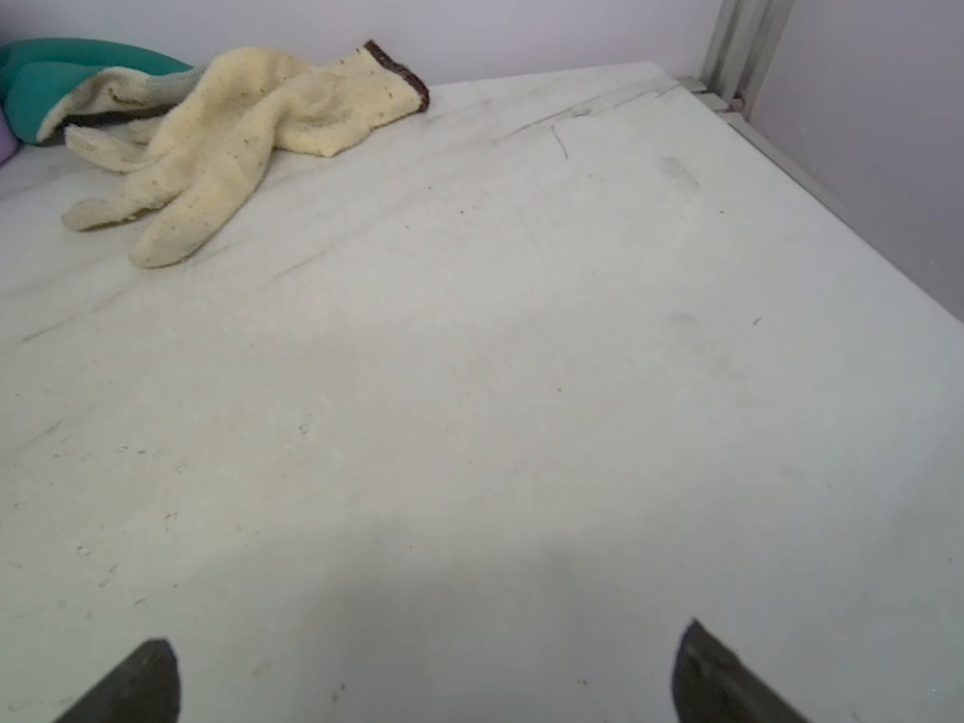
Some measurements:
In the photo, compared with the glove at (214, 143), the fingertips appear lower.
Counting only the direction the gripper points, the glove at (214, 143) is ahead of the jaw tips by 0.28 metres.
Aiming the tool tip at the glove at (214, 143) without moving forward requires 0.13 metres left and 0.06 metres up.
